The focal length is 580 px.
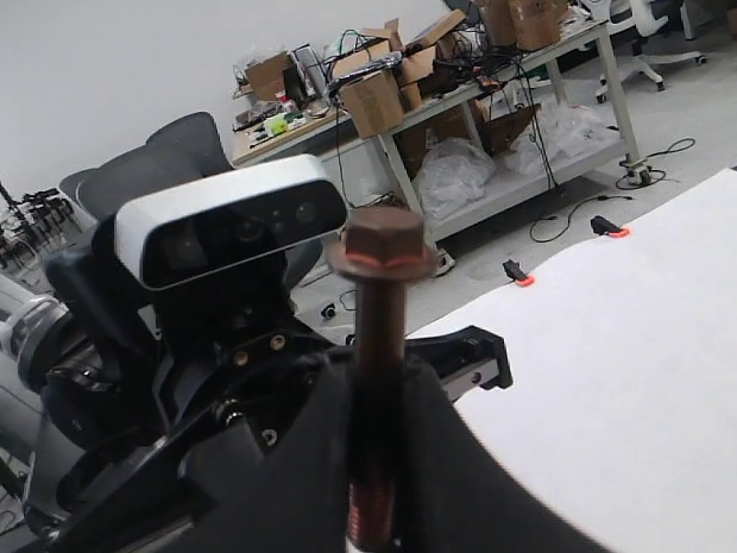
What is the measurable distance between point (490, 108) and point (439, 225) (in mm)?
745

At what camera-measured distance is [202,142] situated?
3142 millimetres

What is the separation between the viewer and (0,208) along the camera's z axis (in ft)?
11.300

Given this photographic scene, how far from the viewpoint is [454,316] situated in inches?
26.60

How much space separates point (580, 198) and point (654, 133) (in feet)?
2.151

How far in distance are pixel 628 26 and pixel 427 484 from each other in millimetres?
3751

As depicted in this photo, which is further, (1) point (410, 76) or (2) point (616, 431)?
(1) point (410, 76)

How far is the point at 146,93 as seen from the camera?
335.8 cm

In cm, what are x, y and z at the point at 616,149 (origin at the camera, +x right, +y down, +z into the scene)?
(105.9, -54.4, 245.5)

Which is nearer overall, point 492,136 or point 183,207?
point 183,207

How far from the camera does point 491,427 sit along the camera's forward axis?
1.637 ft

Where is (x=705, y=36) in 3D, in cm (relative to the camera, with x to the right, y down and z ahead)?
(217.2, -154.8, 366.9)

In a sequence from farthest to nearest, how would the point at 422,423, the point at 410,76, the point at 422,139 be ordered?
the point at 422,139 → the point at 410,76 → the point at 422,423

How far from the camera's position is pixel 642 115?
120.26 inches

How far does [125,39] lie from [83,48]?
0.743 feet

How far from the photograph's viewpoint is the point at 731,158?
2.267 meters

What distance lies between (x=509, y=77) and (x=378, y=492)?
7.748 feet

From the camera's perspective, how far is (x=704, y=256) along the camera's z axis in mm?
582

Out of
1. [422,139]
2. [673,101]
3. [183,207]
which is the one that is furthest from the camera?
[673,101]

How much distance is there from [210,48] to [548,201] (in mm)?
2112

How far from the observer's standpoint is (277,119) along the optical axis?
10.061 ft

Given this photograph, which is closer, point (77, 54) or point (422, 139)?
point (422, 139)

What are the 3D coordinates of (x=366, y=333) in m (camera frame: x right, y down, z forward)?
(0.000, 0.010, 0.101)
